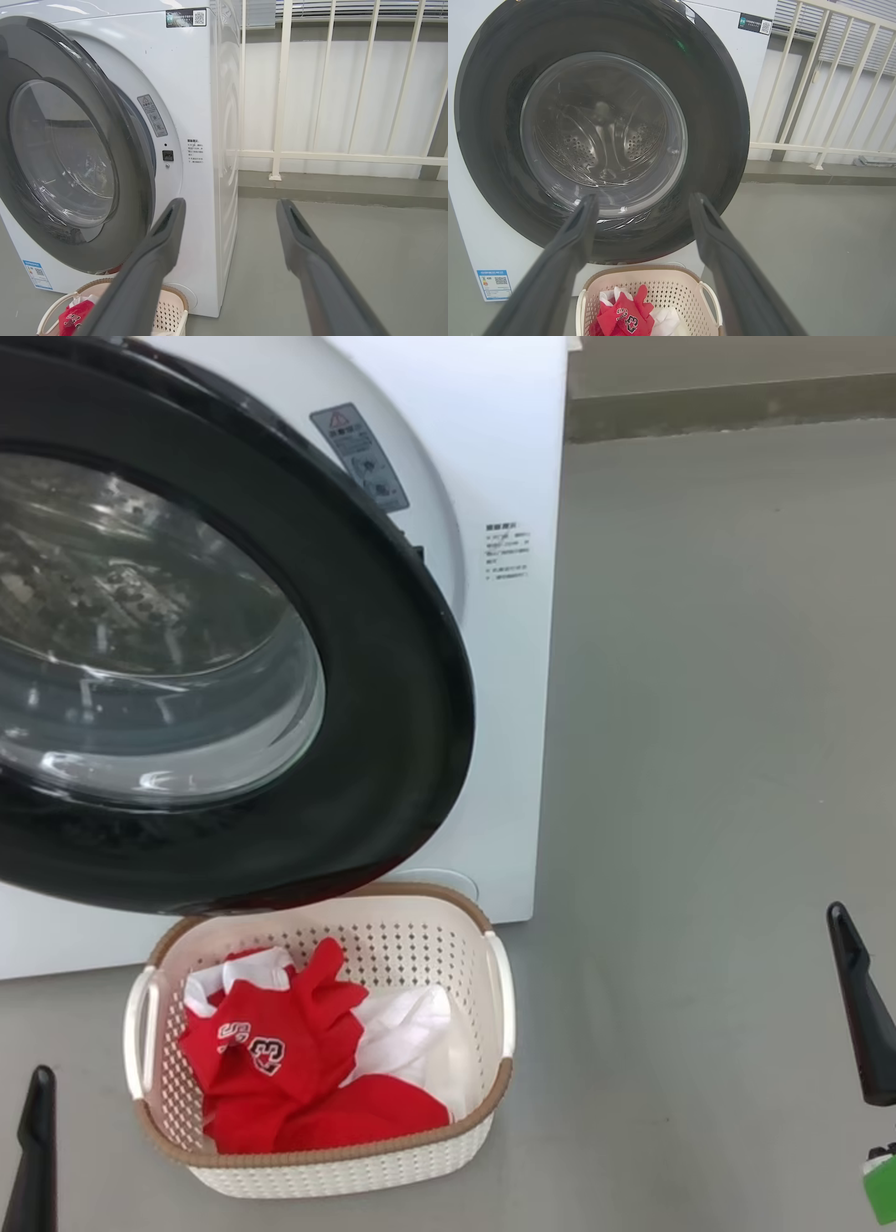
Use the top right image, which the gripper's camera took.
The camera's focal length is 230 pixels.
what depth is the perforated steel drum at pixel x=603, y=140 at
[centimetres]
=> 45.5 centimetres.
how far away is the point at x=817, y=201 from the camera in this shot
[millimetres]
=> 1375 millimetres.
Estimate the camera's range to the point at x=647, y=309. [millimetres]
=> 492 millimetres.
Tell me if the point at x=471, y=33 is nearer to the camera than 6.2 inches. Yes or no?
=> No.
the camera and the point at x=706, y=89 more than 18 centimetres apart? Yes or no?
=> Yes.
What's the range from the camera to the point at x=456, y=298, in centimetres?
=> 51.2 centimetres.
